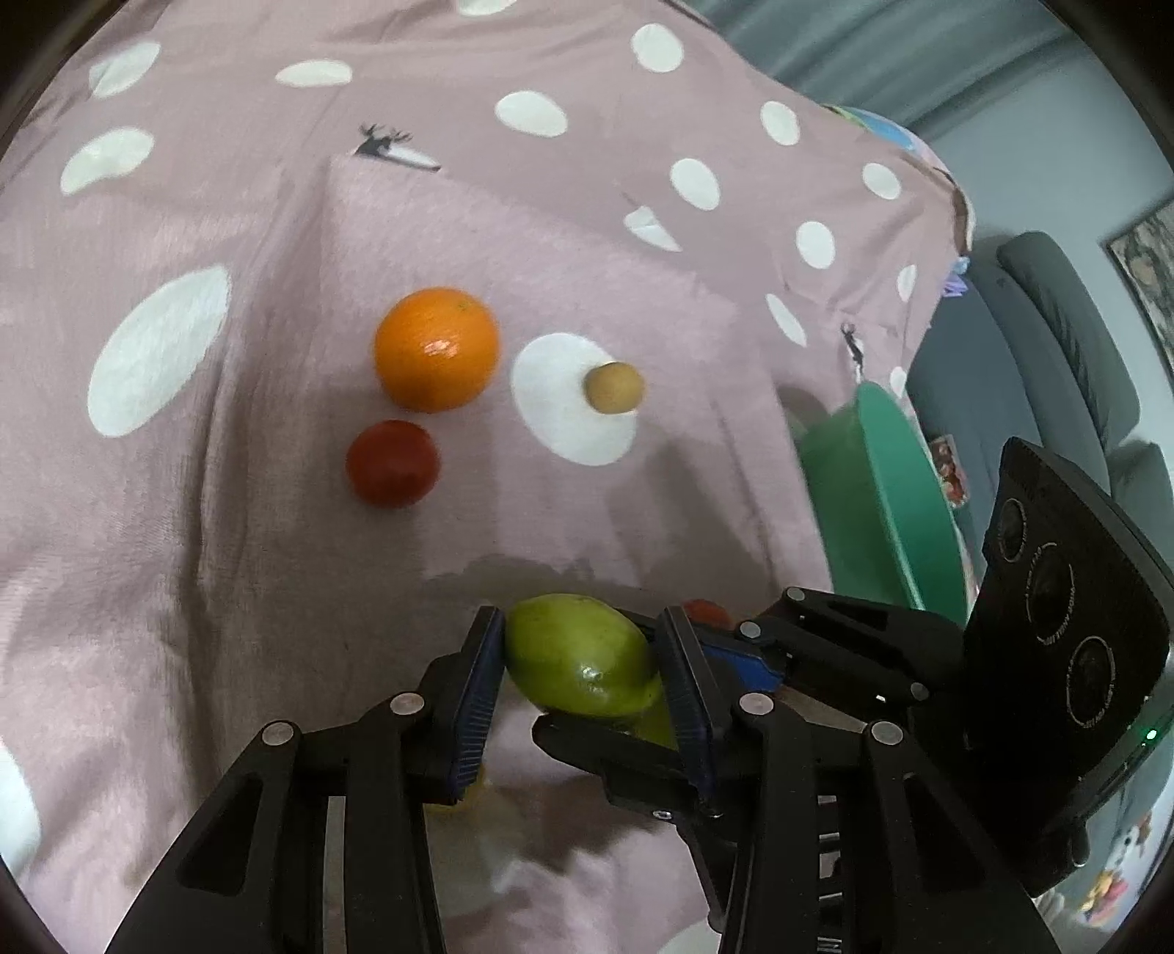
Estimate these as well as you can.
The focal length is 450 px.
[request] How wide is the small tan fruit seen at column 614, row 386, so I know how far to open the claw (meters)?
[reply] approx. 0.03 meters
[request] Which lies at the greater depth: the green bowl or the small red fruit seen at column 705, row 609?
[reply] the green bowl
[request] How far away from the viewer does the pink dotted cloth sit (meters)?
[reply] approx. 0.10 meters
[request] Which one is closer to the lens, the small tan fruit seen at column 614, row 386 or the green mango, in this image?
[reply] the green mango
